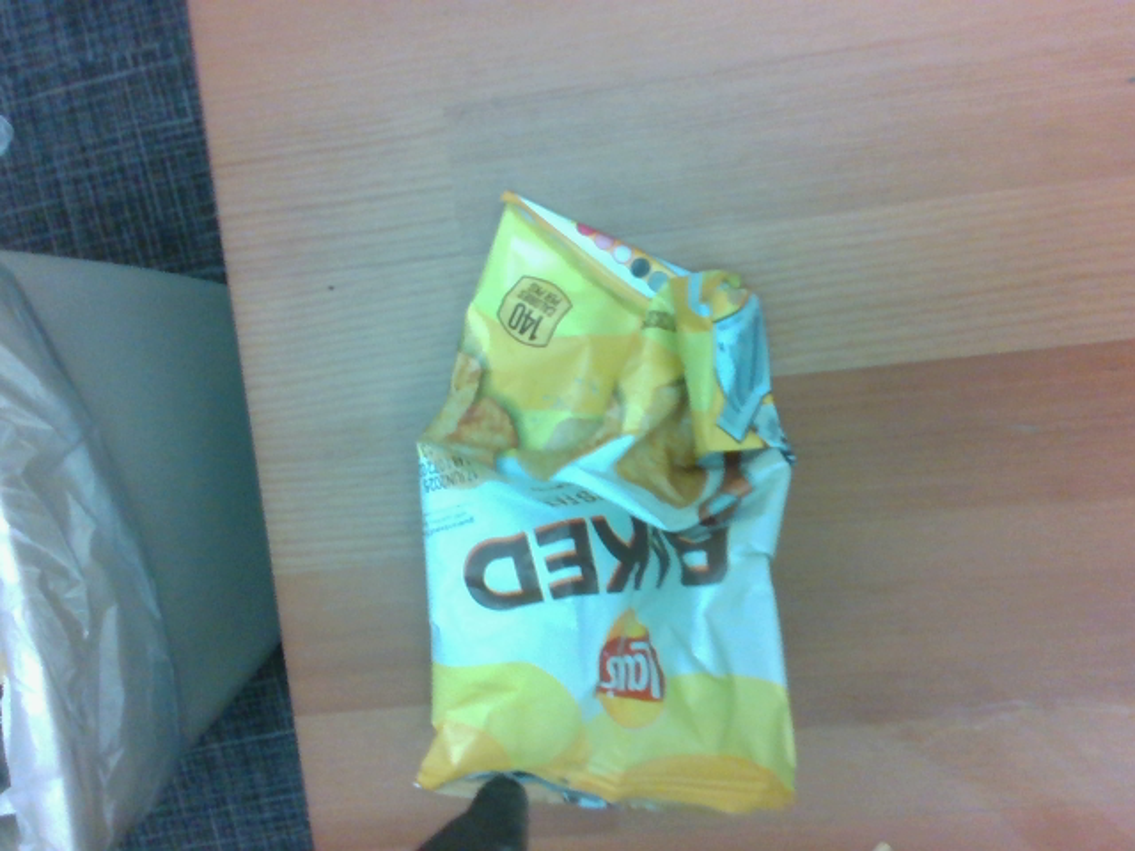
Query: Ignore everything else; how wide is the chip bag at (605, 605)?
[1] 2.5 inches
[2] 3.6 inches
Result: [2] 3.6 inches
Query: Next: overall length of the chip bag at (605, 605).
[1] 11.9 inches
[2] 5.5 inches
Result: [2] 5.5 inches
